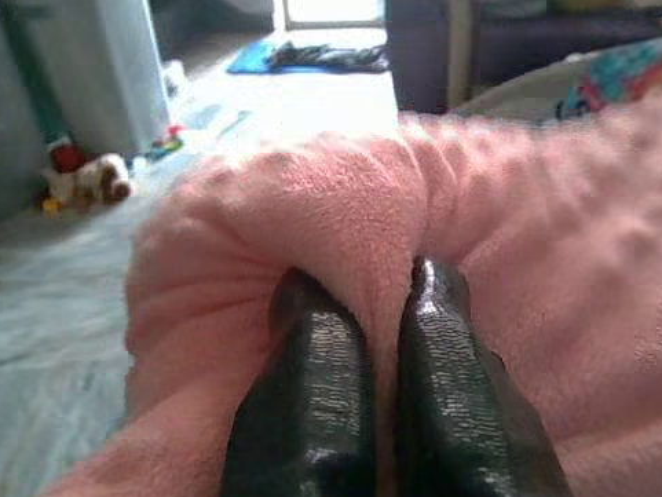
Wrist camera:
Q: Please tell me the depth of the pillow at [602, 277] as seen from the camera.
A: Roughly 108 millimetres from the viewpoint.
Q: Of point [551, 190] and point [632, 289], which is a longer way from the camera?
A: Point [551, 190] is further.
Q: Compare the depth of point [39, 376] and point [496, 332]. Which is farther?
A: I think point [39, 376].
